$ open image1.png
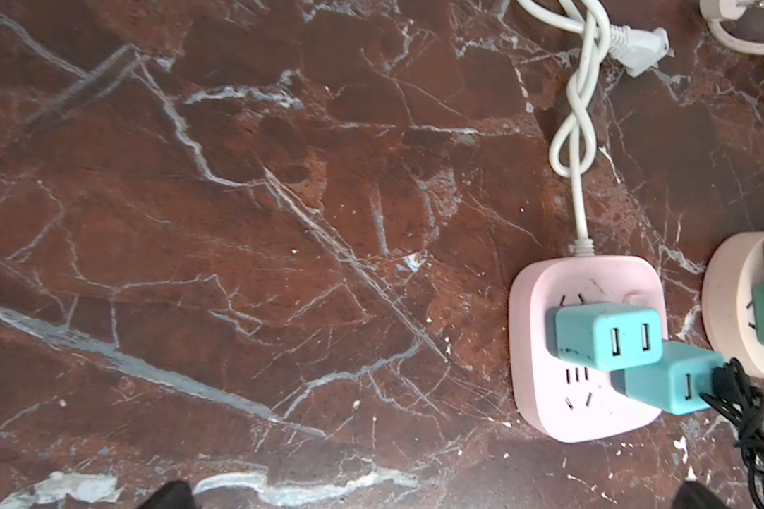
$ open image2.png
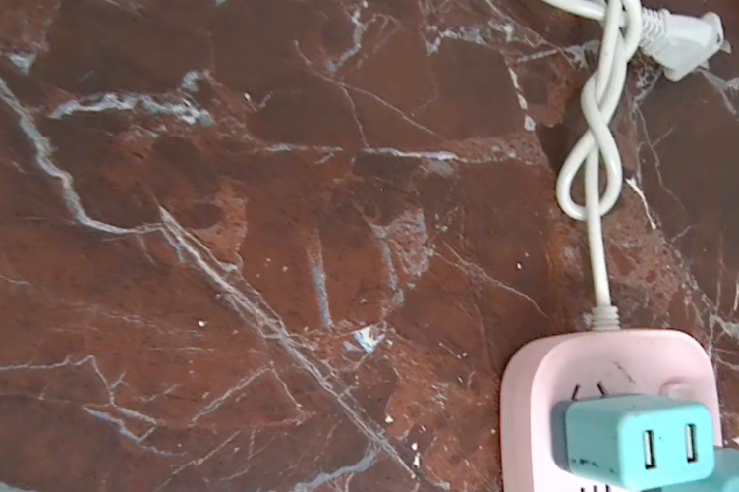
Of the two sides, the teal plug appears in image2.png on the right.
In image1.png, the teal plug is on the right.
